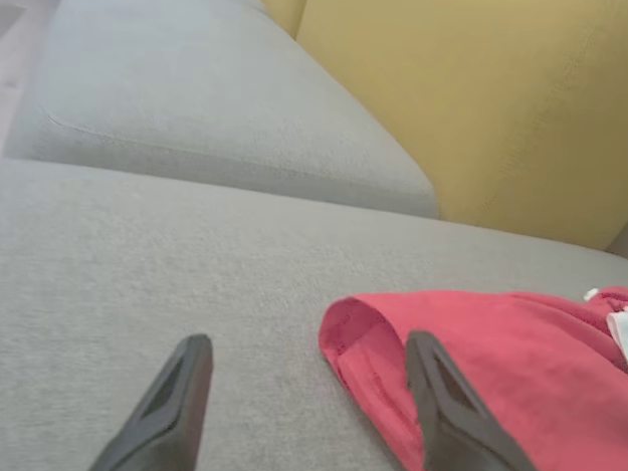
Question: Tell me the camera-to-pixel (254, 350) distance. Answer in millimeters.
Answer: approx. 251mm

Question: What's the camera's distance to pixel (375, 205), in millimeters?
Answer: approx. 684mm

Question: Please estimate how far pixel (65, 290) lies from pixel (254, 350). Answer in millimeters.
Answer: approx. 101mm

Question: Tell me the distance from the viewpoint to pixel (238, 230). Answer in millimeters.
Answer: approx. 353mm

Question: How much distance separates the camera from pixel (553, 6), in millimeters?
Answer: approx. 670mm

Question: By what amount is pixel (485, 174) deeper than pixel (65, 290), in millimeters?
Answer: approx. 477mm

